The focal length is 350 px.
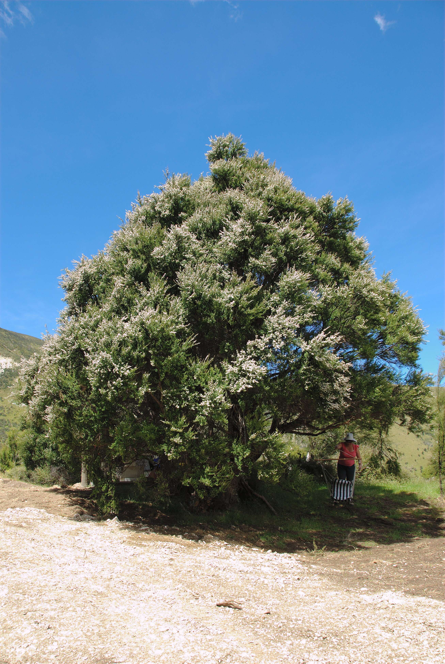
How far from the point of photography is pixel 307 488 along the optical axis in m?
9.45

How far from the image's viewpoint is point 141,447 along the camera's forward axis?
30.1 feet

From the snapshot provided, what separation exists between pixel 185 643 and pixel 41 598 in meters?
2.01

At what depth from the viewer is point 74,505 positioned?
10.5 meters

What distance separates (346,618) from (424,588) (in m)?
2.52

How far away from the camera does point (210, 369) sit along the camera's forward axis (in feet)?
28.2

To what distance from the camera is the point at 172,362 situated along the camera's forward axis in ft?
27.9

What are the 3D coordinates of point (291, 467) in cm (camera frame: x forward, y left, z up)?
(1166, -231, -458)

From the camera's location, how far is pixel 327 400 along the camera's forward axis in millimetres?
10172

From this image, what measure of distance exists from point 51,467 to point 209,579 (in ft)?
37.6

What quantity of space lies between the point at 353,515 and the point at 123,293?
11.4 meters

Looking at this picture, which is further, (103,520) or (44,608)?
(103,520)

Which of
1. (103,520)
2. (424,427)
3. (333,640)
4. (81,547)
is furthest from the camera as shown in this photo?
(424,427)

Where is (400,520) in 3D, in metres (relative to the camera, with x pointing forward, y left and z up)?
(12.02, -6.20, -6.56)

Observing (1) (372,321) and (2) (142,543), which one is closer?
(2) (142,543)

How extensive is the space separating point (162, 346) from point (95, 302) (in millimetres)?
4389

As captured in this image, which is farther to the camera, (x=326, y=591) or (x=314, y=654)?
(x=326, y=591)

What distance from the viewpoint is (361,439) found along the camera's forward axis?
50.4 ft

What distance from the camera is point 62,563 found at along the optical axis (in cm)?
583

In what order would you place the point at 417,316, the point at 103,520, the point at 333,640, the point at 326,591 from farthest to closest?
the point at 417,316
the point at 103,520
the point at 326,591
the point at 333,640

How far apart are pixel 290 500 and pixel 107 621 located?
11730mm

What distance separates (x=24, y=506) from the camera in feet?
31.2

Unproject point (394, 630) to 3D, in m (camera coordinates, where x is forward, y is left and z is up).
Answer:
(4.35, -2.16, -3.75)
